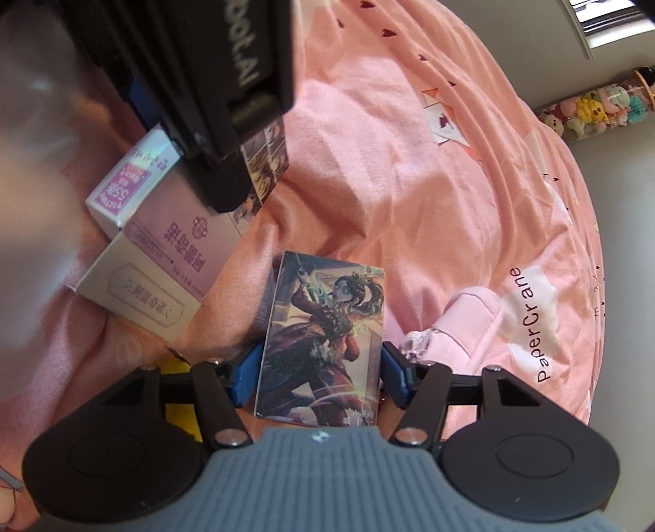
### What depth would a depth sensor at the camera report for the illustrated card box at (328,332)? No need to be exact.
approximately 145 mm

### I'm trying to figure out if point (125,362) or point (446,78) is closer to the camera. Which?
point (125,362)

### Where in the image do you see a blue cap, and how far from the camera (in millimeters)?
no blue cap in view

